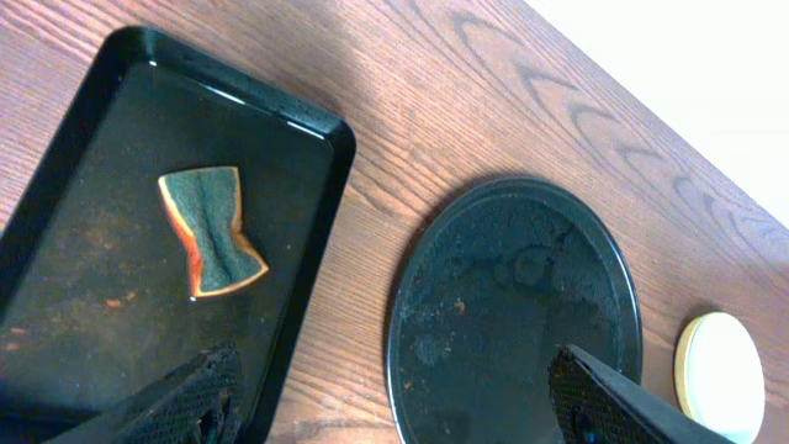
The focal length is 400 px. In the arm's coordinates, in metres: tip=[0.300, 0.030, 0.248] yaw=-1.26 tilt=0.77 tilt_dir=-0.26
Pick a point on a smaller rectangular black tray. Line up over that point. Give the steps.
Smaller rectangular black tray: pixel (74, 307)
Spot straight below the gripper: (244, 311)
Error right in the picture ~ -0.109 m
Error up in the picture ~ 0.003 m
Picture right, in the arm's axes = (cos(yaw), sin(yaw)) = (cos(-1.26), sin(-1.26)) = (0.306, -0.952)
Picture up, in the arm's axes = (-sin(yaw), cos(yaw)) = (0.952, 0.306)
Move = error right * picture right + error up * picture up = -0.109 * (0.306, -0.952) + 0.003 * (0.952, 0.306) = (-0.030, 0.105) m
New position = tip + move = (0.300, 0.030) + (-0.030, 0.105) = (0.270, 0.135) m
Distance to move = sqrt((-0.030)**2 + 0.105**2) = 0.109 m
Lined up to begin with (within 0.02 m)? 0.109 >= 0.02, so no
